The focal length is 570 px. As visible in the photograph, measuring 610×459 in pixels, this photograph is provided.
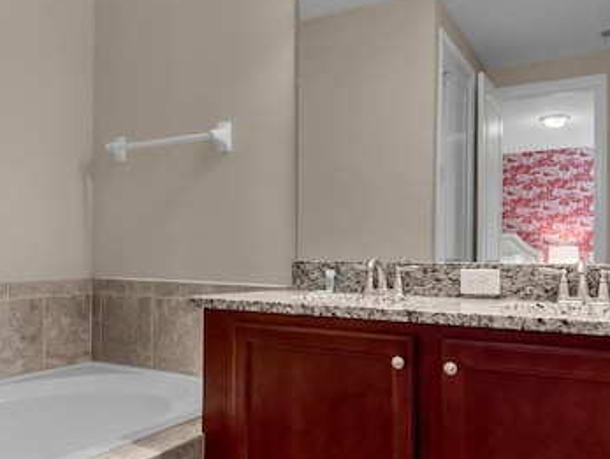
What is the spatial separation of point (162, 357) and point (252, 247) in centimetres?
64

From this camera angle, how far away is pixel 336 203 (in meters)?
2.06

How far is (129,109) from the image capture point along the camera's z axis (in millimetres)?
2599

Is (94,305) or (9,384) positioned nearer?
(9,384)

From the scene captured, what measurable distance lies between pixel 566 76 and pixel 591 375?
984 mm

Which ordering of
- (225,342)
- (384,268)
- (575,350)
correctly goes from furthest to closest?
(384,268)
(225,342)
(575,350)

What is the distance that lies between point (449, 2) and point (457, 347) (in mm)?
1201

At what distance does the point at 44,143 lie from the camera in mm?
2478

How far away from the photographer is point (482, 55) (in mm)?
1862

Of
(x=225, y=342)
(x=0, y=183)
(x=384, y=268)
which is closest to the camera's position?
(x=225, y=342)

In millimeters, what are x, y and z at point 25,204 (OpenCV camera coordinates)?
(-1167, -99, 2391)

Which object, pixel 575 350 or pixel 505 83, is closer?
pixel 575 350

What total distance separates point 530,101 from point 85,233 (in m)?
1.98

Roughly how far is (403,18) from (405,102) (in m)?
0.29

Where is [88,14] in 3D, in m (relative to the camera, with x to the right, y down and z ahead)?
(-1.00, -0.99, 2.70)

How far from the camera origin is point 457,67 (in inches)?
74.5

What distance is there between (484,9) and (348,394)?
4.23 ft

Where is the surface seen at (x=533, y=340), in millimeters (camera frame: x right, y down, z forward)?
(487, 238, 1203)

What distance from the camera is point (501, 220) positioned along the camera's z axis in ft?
5.85

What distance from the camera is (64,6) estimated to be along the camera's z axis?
2583 mm

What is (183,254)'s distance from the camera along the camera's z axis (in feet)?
7.96

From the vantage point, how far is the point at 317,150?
2.10 metres
